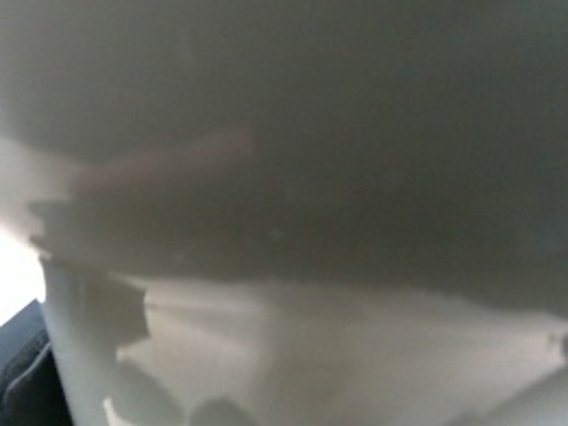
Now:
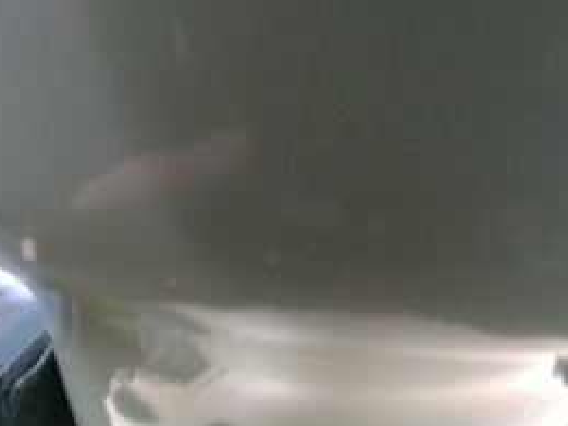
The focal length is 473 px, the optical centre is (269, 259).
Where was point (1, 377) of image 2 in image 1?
on the gripper
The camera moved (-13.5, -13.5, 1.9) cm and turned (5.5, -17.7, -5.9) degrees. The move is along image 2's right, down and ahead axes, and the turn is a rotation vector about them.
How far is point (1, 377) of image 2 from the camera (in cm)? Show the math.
Same point in image 1: it moves with the camera, so can't triangulate
Depth ≈ 6.4 cm
